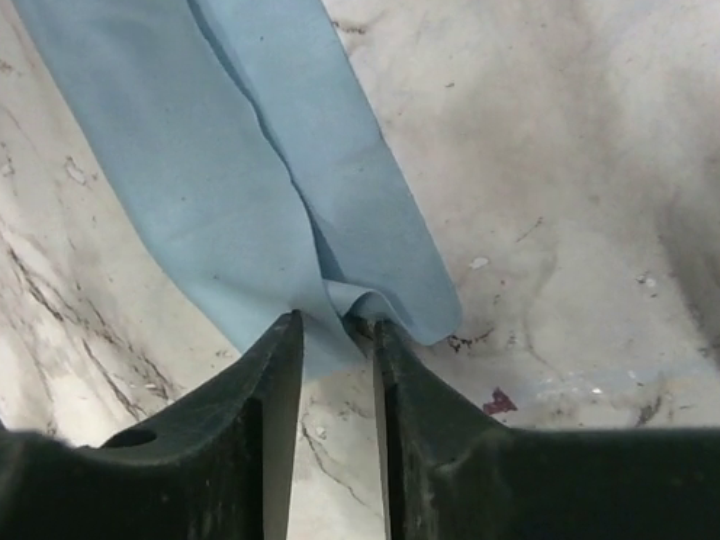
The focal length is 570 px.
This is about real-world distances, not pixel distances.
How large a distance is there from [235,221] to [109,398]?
9.8 cm

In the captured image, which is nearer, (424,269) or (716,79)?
(716,79)

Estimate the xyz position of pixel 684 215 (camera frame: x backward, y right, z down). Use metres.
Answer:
(-0.115, 0.066, -0.011)

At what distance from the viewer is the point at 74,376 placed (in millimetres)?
211

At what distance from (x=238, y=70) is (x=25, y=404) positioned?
17.4 centimetres

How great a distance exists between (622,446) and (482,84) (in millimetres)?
101

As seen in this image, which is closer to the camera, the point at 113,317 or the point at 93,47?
the point at 93,47

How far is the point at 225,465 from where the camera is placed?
72 mm

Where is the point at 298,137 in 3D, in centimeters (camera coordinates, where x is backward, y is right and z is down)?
(-14.1, -1.5, -3.3)

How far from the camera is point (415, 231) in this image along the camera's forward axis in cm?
13.9

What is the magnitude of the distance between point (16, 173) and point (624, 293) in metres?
0.184

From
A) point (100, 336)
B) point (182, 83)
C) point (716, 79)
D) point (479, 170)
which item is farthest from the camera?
point (100, 336)

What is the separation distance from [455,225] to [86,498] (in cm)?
10.4

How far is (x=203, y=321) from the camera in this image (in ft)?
0.577

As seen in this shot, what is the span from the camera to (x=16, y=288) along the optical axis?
8.06 inches

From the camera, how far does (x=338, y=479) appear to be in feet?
0.588

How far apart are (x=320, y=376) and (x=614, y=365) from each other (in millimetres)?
79

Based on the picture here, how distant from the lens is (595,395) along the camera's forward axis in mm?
137

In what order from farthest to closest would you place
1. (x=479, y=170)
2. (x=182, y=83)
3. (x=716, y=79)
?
(x=182, y=83) → (x=479, y=170) → (x=716, y=79)

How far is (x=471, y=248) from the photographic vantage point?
0.443 feet

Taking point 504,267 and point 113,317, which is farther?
point 113,317

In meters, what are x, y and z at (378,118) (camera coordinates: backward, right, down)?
(-0.132, 0.004, -0.035)

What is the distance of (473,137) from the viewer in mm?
125
